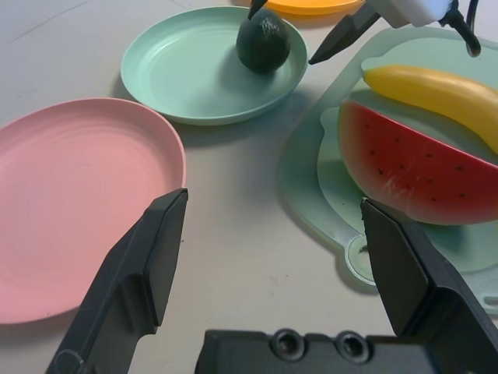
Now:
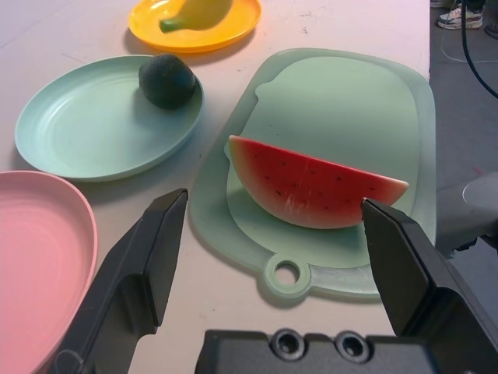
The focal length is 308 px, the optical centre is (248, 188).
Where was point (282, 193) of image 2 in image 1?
[385, 173]
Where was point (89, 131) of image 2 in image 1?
[186, 76]
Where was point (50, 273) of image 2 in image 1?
[135, 202]
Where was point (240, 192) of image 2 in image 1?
[334, 164]
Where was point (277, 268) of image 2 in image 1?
[361, 250]
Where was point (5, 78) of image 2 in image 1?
[116, 14]
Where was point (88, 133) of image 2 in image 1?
[185, 78]
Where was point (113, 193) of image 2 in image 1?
[202, 140]
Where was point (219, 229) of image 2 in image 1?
[303, 197]
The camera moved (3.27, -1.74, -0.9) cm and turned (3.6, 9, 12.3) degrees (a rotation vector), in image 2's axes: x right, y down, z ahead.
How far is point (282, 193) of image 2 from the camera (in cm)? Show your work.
In image 1: (385, 173)
Lens distortion: small
Corrected for the turn = (385, 173) rotated by (-3.6, -9, -12.3) degrees = (327, 170)
Shift in x = 327 - 282 = 45 px
Pixels from centre = 327 - 248 = 79 px
Depth = (focal length · move right - pixels from centre · move ahead) / shift = (308 · 3.27 - 79 · (-0.9)) / 45 = (1007.16 - (-71.1)) / 45 = 1078.26 / 45 = 24.0 cm
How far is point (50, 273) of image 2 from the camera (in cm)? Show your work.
In image 1: (135, 202)
Lens distortion: small
Corrected for the turn = (135, 202) rotated by (-3.6, -9, -12.3) degrees = (84, 254)
Shift in x = 84 - 50 = 34 px
Pixels from centre = 84 - 248 = -164 px
Depth = (focal length · move right - pixels from centre · move ahead) / shift = (308 · 3.27 - (-164) · (-0.9)) / 34 = (1007.16 - 147.6) / 34 = 859.56 / 34 = 25.3 cm
